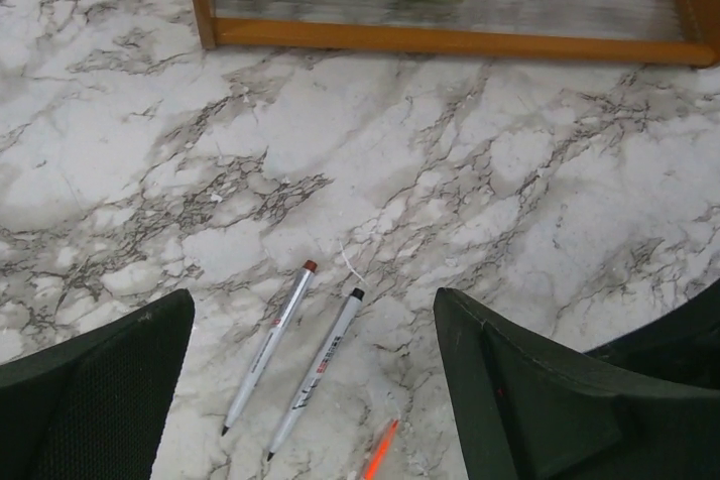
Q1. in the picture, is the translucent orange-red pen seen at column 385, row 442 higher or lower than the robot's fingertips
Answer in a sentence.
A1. In the picture, the translucent orange-red pen seen at column 385, row 442 appears lower than the robot's fingertips.

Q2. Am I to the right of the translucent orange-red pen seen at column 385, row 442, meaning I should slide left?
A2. no

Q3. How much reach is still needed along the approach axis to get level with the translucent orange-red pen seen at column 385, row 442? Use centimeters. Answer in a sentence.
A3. Measured along the approach axis, the fingertips are short of the translucent orange-red pen seen at column 385, row 442 by 0.9cm.

